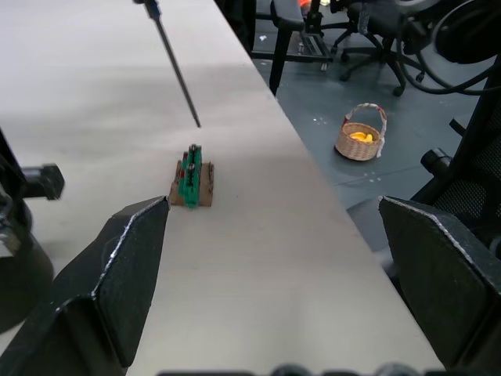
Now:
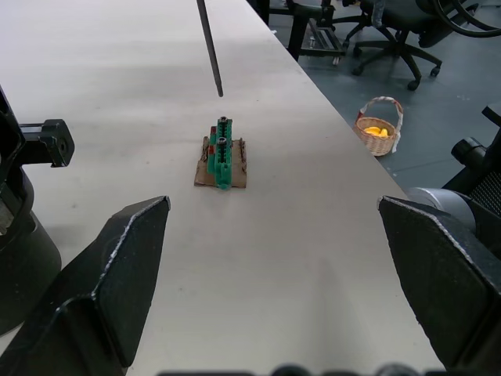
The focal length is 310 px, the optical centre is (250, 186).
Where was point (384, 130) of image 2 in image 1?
[369, 135]
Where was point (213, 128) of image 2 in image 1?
[185, 153]
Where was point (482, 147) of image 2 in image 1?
[447, 157]
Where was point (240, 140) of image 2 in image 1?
[209, 164]
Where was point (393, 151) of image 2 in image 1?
[378, 156]
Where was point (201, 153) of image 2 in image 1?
[175, 175]
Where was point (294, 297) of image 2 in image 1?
[242, 299]
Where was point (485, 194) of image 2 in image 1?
[451, 201]
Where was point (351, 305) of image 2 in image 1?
[286, 305]
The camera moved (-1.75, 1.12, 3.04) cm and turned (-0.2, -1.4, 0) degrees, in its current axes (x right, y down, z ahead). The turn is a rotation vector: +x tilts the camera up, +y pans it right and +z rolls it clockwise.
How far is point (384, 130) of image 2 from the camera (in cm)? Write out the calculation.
In image 1: (369, 135)
Lens distortion: small
Without the rotation = (369, 135) rotated by (0.2, 1.4, 0) degrees = (378, 133)
Disparity in x = 378 - 384 = -6 px, too small to triangulate
Depth ≈ 136.4 cm
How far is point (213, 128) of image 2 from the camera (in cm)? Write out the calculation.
In image 1: (185, 153)
Lens distortion: small
Without the rotation = (185, 153) rotated by (0.2, 1.4, 0) degrees = (193, 152)
Disparity in y = 152 - 128 = 24 px
Pixels from centre = 152 - 186 = -34 px
Depth = (focal length · move down - pixels from centre · move ahead) / disparity = (310 · 1.12 - (-34) · 3.04) / 24 = (347.2 - (-103.36)) / 24 = 450.56 / 24 = 18.8 cm
